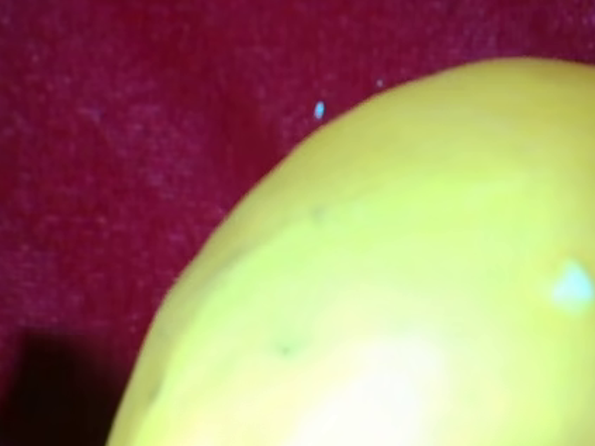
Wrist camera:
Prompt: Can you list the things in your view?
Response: I see a rounded yellow-green object that looks like a fruit, a dark red fabric-like surface, and a small pale speck on that surface.

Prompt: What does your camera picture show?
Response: It shows a blurry close-up of a smooth, rounded yellow-green object, probably a fruit such as a mango, brightly lit against a deep red surface.

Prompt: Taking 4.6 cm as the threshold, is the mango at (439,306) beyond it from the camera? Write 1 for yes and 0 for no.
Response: 1

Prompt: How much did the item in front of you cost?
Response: I can't tell its price from a photo.

